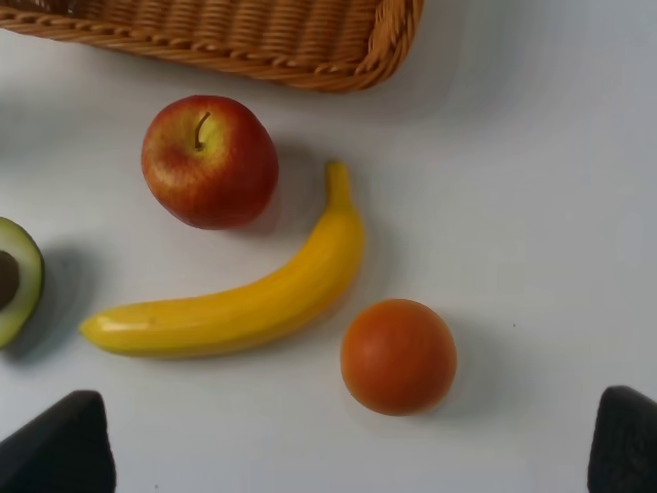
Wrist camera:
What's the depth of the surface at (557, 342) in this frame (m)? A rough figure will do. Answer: 0.37 m
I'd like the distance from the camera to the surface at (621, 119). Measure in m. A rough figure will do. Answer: 0.40 m
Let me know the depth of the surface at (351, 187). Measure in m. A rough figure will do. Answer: 0.41 m
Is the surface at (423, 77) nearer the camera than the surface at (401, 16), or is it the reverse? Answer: The surface at (401, 16)
